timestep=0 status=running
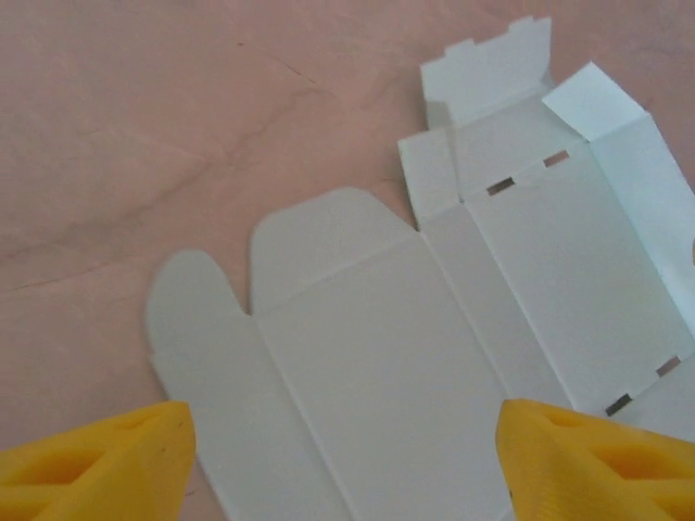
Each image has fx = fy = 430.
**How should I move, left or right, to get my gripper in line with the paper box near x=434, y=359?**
Right

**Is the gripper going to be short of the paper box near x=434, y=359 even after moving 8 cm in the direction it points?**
Yes

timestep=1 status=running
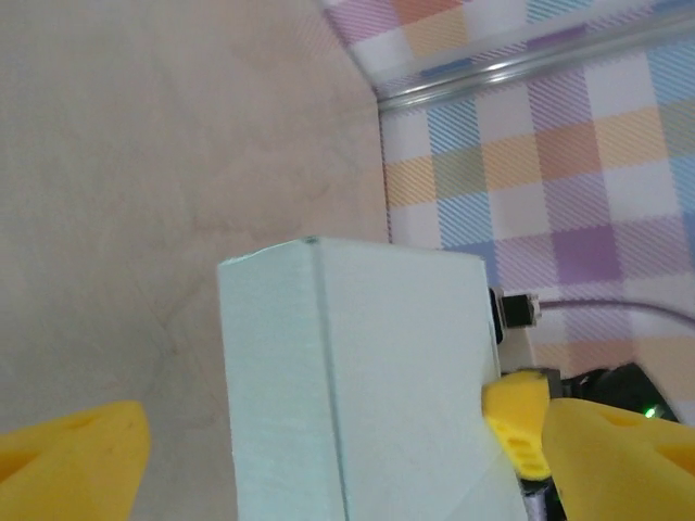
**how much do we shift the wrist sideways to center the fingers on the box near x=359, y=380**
0.4 cm right

